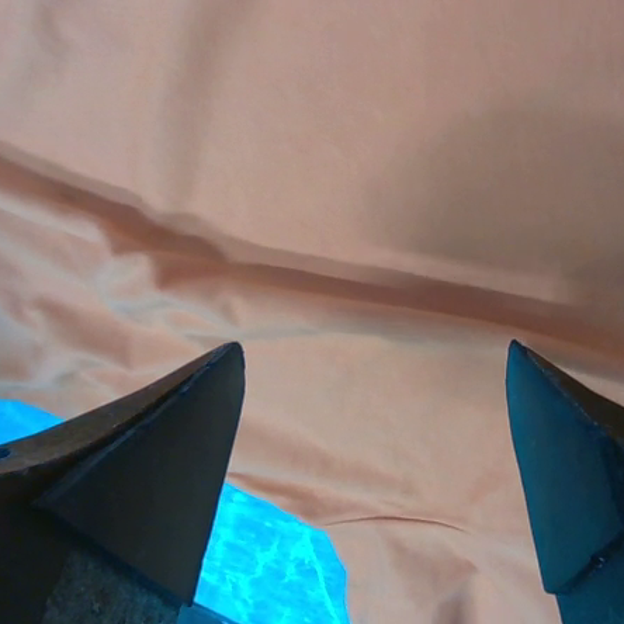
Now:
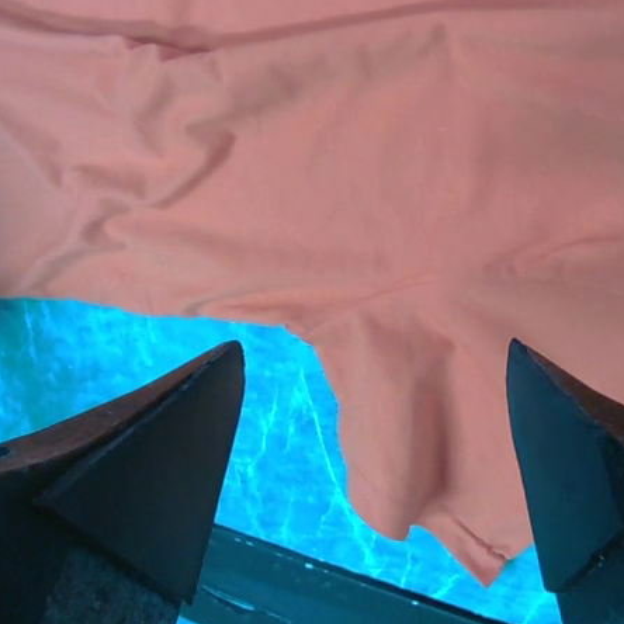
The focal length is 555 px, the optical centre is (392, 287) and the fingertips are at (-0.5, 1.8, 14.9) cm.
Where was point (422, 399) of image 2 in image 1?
[443, 615]
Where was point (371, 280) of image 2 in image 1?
[398, 502]
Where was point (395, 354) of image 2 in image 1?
[419, 578]
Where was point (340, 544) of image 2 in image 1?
out of view
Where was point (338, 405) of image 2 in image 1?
[344, 570]
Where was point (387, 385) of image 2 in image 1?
[408, 605]
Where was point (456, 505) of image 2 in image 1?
out of view
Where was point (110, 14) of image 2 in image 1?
[96, 173]
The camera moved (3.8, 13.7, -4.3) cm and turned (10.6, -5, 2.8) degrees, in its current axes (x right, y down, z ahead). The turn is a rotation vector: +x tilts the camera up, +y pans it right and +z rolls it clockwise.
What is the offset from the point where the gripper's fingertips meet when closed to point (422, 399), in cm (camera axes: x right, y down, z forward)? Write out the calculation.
In image 1: (443, 615)
Lens distortion: small
With the camera's turn undone = (443, 615) rotated by (-10.6, 5, -2.8) degrees = (525, 774)
Parallax in y = 774 - 399 = 375 px
Pixels from centre = 774 - 287 = 487 px
Depth = (focal length × move down - pixels from centre × move ahead) / parallax = (555 × 13.7 - 487 × (-4.3)) / 375 = (7603.5 - (-2094.1)) / 375 = 9697.6 / 375 = 25.9 cm
Right of the camera = (x - centre x) × depth / focal length = (422 - 392) × 25.9 / 555 = 1.4 cm
Down from the camera = (y - centre y) × depth / focal length = (399 - 287) × 25.9 / 555 = 5.2 cm
Offset = (right, down, depth) - fingertips = (1.4, 5.2, 25.9) - (-0.5, 1.8, 14.9) = (1.9, 3.4, 11.0) cm
Between the fingers? no
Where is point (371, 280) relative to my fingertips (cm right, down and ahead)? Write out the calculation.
In image 1: (398, 502)
Lens distortion: small
With the camera's turn undone = (398, 502) rotated by (-10.6, 5, -2.8) degrees = (464, 631)
Parallax in y = 631 - 280 = 351 px
Pixels from centre = 631 - 287 = 344 px
Depth = (focal length × move down - pixels from centre × move ahead) / parallax = (555 × 13.7 - 344 × (-4.3)) / 351 = (7603.5 - (-1479.2)) / 351 = 9082.7 / 351 = 25.9 cm
Right of the camera = (x - centre x) × depth / focal length = (371 - 392) × 25.9 / 555 = -1.0 cm
Down from the camera = (y - centre y) × depth / focal length = (280 - 287) × 25.9 / 555 = -0.3 cm
Offset = (right, down, depth) - fingertips = (-1.0, -0.3, 25.9) - (-0.5, 1.8, 14.9) = (-0.5, -2.1, 11.0) cm
Between the fingers? no
